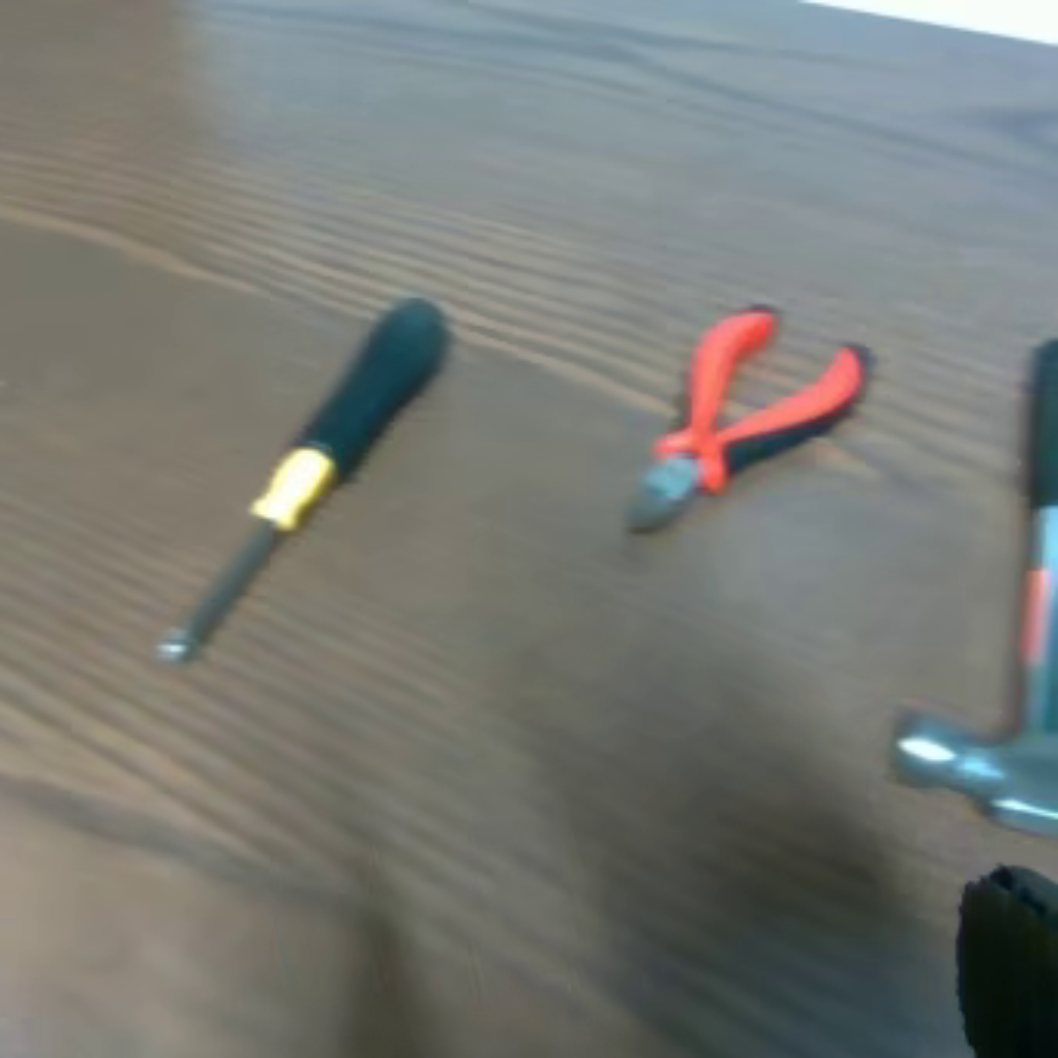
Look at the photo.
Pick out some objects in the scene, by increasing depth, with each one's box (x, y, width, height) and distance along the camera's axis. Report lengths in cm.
1. red pliers: [627, 307, 245, 224], 30.0 cm
2. black plastic part: [723, 344, 152, 131], 30.0 cm
3. black yellow screwdriver: [158, 298, 289, 366], 32.1 cm
4. black plastic part: [298, 298, 152, 183], 32.1 cm

